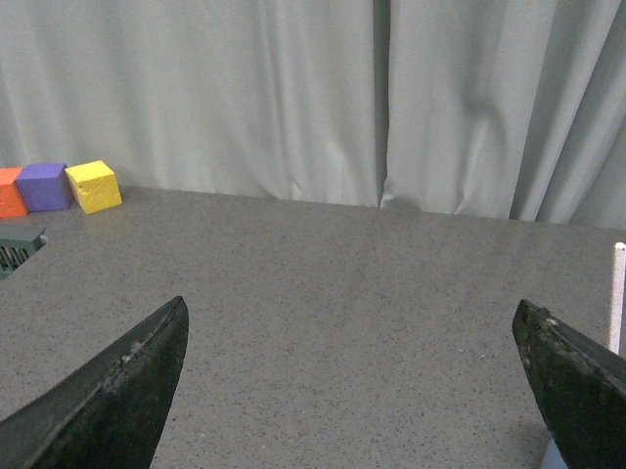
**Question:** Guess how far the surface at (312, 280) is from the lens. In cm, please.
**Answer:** 52.3 centimetres.

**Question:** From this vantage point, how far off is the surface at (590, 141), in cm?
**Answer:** 59.9 centimetres.

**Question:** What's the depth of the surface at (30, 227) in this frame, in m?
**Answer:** 0.585 metres.

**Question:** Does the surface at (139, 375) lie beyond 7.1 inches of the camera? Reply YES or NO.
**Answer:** NO.

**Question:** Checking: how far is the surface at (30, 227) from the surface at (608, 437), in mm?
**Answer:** 706 millimetres.

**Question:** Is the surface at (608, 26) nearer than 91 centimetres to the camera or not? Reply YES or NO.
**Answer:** YES.

